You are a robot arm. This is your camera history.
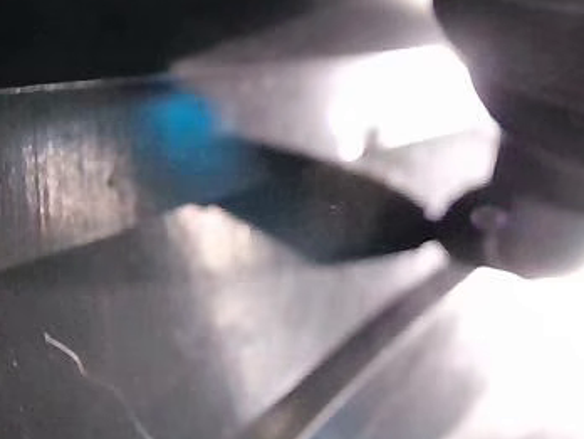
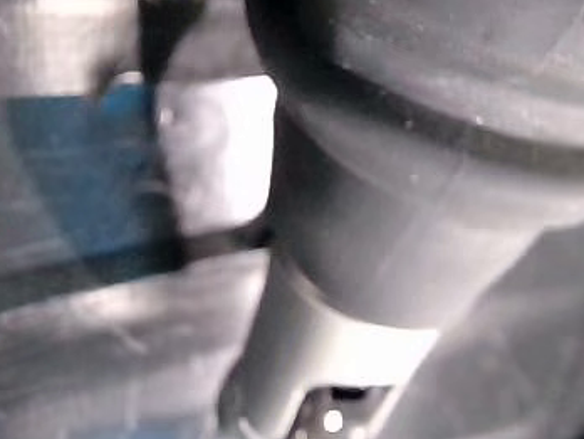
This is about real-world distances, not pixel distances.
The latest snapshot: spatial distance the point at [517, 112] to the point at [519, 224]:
2.2 cm.
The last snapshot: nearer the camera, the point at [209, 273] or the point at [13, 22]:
The point at [13, 22].
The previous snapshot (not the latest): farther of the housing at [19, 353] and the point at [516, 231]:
The point at [516, 231].
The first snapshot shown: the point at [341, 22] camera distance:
14.9 cm.
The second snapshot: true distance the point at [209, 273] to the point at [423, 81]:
7.5 cm.
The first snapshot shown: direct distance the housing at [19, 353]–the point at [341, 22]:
12.1 cm.
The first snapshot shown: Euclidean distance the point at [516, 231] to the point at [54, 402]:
11.3 cm.
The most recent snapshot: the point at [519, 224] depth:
8.3 cm.
